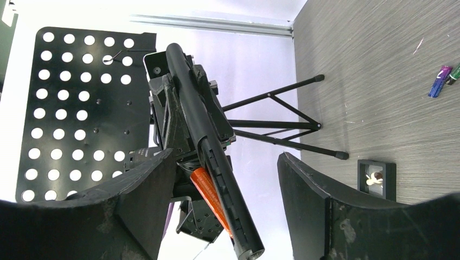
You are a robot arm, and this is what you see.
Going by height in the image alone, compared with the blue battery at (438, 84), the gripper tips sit lower.
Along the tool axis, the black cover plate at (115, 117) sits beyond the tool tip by 26.2 centimetres.
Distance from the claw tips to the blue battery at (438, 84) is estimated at 33.7 centimetres.
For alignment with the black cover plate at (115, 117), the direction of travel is left.
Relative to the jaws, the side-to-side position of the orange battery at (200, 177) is 1.5 centimetres to the left.
